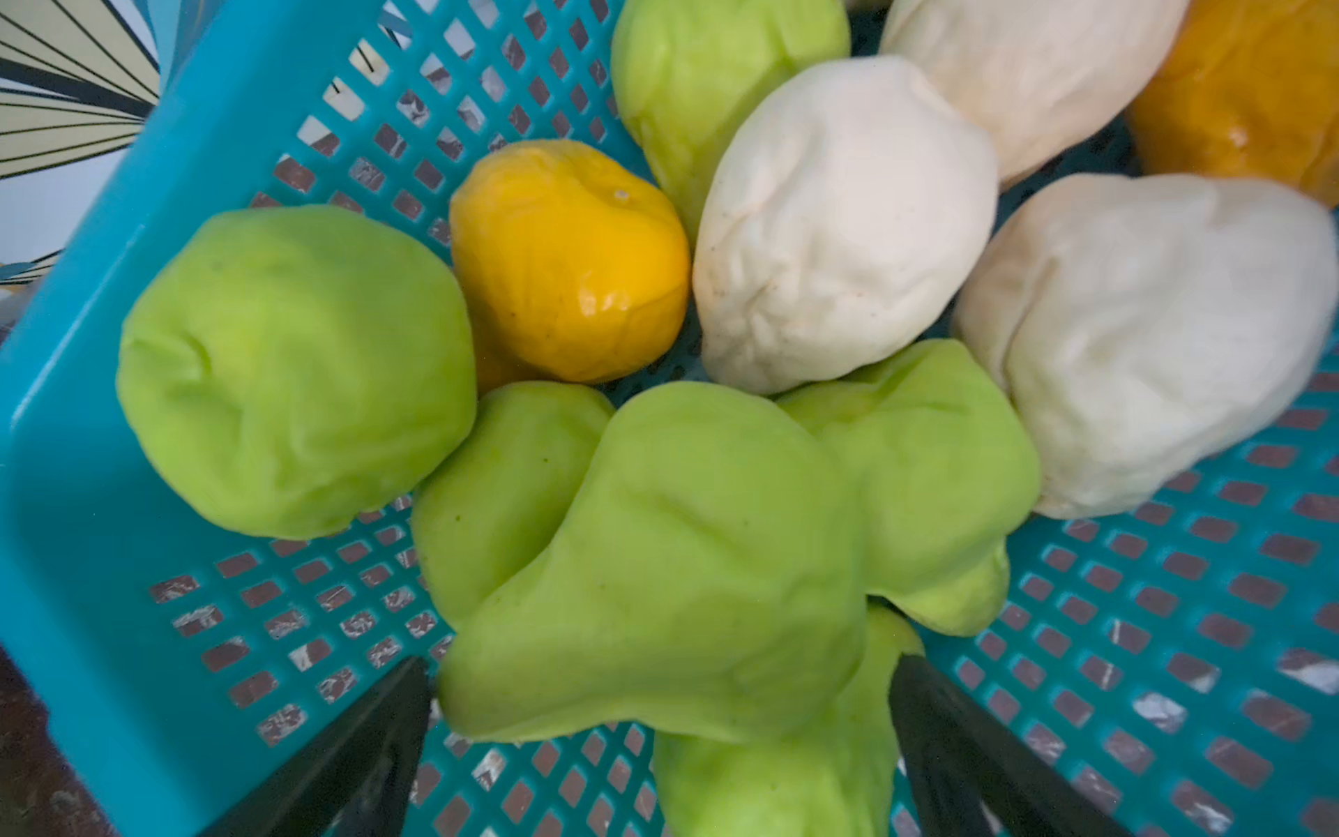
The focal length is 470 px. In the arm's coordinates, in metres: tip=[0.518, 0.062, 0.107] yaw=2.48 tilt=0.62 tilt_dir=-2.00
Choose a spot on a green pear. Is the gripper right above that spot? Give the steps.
Green pear: at (653, 580)
Going straight down, the gripper lands at: (661, 680)
Error right in the picture ≈ 0.001 m
Error up in the picture ≈ 0.021 m
Picture right, in the arm's axes = (cos(yaw), sin(yaw)) = (cos(2.48), sin(2.48)) = (-0.789, 0.614)
Picture up, in the arm's axes = (-sin(yaw), cos(yaw)) = (-0.614, -0.789)
Move = error right · picture right + error up · picture up = 0.001 · (-0.789, 0.614) + 0.021 · (-0.614, -0.789) = (-0.014, -0.016) m
Goal = tip + move = (0.518, 0.062) + (-0.014, -0.016) = (0.504, 0.046) m
Length of the move = √((-0.014)² + (-0.016)²) = 0.021 m
Lined up (within 0.02 m)? 0.021 ≥ 0.02, so no
